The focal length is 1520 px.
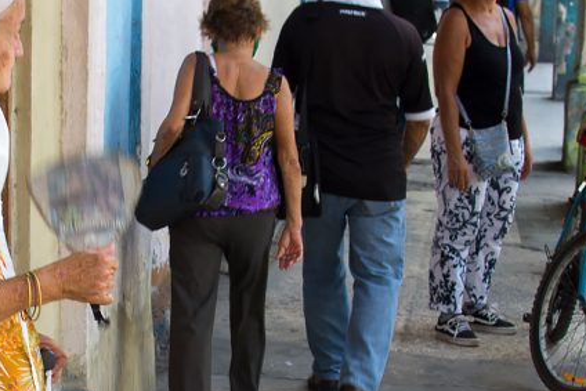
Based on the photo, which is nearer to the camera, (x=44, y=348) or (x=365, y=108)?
(x=44, y=348)

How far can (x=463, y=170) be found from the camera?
266 inches

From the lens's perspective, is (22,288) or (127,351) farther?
(127,351)

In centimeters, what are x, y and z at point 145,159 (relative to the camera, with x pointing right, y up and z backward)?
(-59, 14, -607)

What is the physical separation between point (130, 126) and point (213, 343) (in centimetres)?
161

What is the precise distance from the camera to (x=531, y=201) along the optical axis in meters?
11.1

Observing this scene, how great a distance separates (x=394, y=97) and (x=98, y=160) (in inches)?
115

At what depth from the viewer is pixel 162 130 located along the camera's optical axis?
201 inches

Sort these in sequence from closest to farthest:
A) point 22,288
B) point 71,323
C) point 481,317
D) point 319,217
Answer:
point 22,288 → point 71,323 → point 319,217 → point 481,317

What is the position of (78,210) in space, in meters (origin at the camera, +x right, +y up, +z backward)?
(-0.41, -0.03, -2.90)

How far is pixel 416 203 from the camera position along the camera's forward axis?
1091cm

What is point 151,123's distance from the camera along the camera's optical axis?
641cm

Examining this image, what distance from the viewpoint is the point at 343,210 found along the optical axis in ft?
19.0

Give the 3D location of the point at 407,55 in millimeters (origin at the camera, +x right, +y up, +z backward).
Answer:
(424, 519, -5692)

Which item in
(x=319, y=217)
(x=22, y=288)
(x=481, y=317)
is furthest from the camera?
(x=481, y=317)

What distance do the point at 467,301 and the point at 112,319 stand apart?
94.8 inches

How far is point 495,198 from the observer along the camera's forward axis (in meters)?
6.94

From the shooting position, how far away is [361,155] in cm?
569

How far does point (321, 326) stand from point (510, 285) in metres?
2.54

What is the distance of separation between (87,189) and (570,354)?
3.86 meters

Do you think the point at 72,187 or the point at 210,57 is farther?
the point at 210,57

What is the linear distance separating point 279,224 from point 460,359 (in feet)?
10.2

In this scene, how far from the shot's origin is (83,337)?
4912 mm
